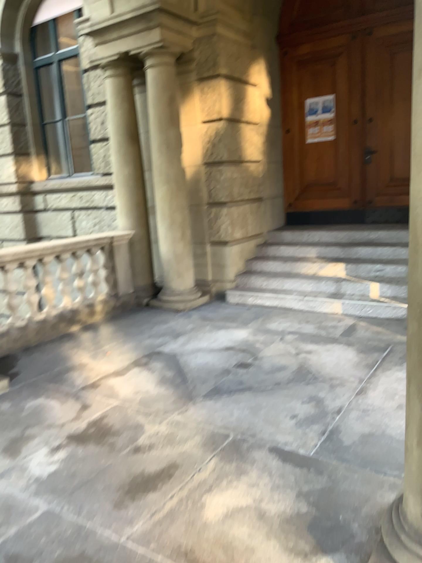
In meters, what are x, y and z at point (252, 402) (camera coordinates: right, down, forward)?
(0.30, 0.88, 3.25)

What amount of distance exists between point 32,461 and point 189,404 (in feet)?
3.47

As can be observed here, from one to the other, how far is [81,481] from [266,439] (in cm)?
106

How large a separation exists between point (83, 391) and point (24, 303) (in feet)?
5.94

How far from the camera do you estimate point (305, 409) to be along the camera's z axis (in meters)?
3.11

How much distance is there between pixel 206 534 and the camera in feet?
6.75

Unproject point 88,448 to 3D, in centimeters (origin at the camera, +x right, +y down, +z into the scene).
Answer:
(-73, 104, 281)

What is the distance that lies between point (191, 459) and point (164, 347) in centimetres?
192

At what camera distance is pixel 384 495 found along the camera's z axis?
2213 mm

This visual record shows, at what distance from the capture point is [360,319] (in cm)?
491

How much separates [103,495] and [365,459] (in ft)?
4.51

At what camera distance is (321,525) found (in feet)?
6.77

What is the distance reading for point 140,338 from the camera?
4.79 m

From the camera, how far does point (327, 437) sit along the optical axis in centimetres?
275

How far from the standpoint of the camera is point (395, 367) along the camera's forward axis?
3.65 metres

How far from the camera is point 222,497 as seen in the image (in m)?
2.30

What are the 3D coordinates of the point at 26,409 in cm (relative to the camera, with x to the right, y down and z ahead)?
(-132, 96, 338)
